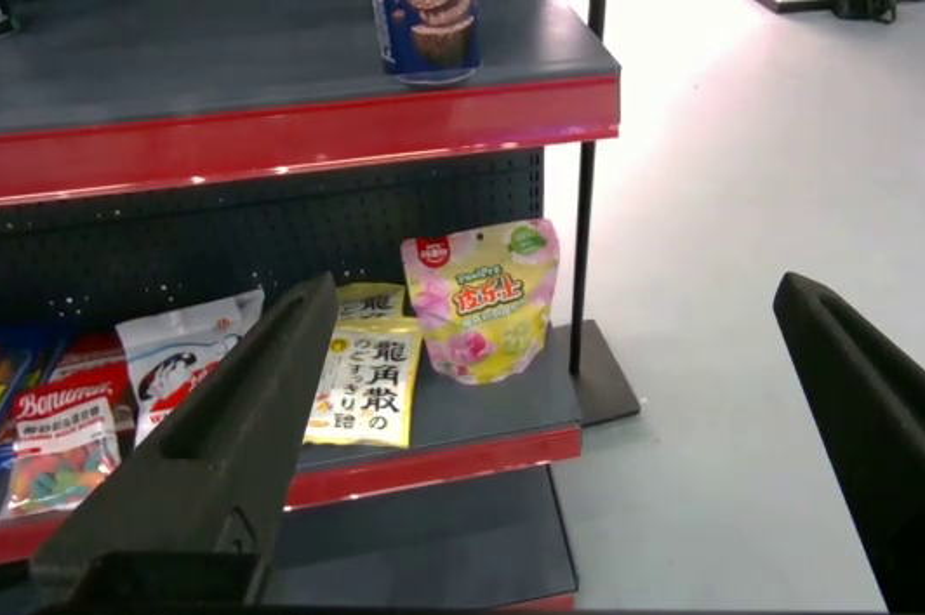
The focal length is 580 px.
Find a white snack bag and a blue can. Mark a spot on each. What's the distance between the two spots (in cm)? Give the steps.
White snack bag: pixel (176, 341), depth ≈ 71.8 cm
Blue can: pixel (419, 32), depth ≈ 34.2 cm
Gap in the image plane ≈ 41.8 cm
Depth gap = 71.8 - 34.2 = 37.6 cm
Total distance = √(gap in the image plane² + depth gap²) = √(41.8² + 37.6²) = 56.2 cm
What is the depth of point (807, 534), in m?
1.142
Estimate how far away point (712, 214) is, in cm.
183.9
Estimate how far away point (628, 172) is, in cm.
196.9
